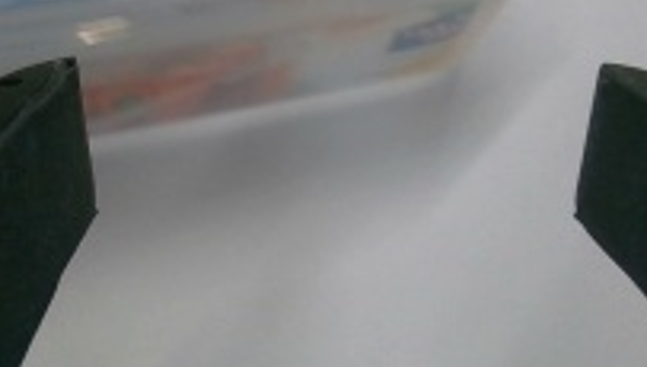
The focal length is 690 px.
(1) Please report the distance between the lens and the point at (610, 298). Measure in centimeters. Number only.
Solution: 20.7
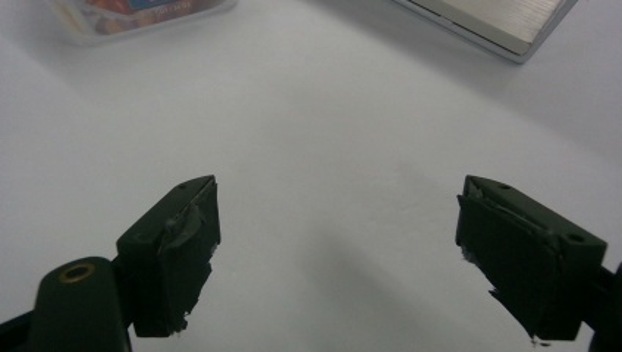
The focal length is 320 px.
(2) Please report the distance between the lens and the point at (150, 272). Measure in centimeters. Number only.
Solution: 6.4
